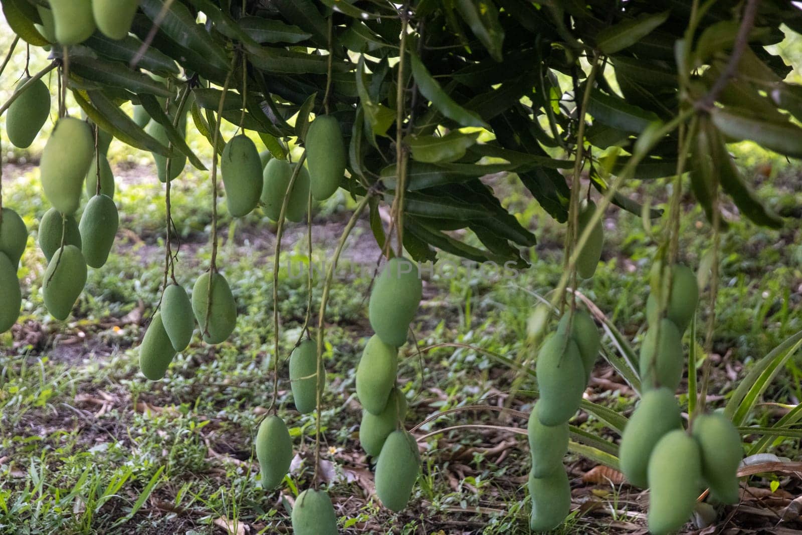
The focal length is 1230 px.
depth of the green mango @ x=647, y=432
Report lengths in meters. 1.37m
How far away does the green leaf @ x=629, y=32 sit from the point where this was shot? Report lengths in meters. 1.56m
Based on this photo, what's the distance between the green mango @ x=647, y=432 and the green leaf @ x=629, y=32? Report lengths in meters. 0.52m
